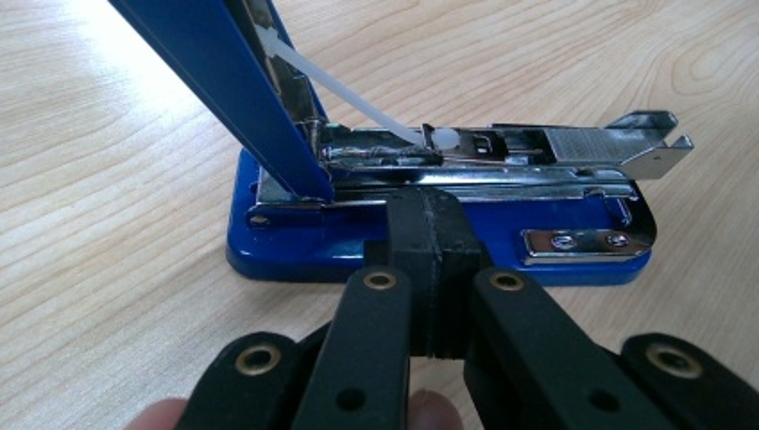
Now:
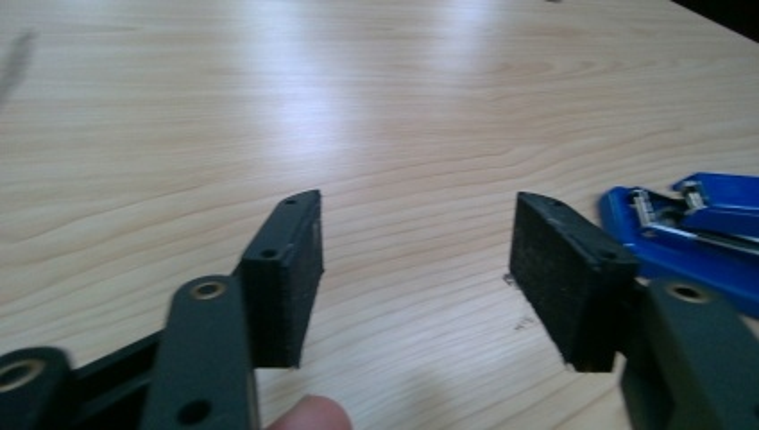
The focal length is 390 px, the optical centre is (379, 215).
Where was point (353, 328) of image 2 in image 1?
out of view
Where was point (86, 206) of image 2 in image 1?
out of view
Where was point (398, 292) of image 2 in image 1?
out of view
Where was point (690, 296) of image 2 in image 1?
on the gripper
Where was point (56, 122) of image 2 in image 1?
out of view
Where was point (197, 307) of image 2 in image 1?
on the gripper
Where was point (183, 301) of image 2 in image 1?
on the gripper
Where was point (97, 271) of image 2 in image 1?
out of view
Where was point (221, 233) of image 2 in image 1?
out of view
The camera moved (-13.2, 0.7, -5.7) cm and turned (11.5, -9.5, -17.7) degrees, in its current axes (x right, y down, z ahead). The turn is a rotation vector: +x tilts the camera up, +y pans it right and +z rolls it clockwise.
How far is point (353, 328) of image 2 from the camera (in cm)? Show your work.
Match in image 1: out of view, so can't triangulate
Estimated depth ≈ 12.9 cm
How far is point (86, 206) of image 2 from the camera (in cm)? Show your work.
Match in image 1: out of view, so can't triangulate
Estimated depth ≈ 14.2 cm
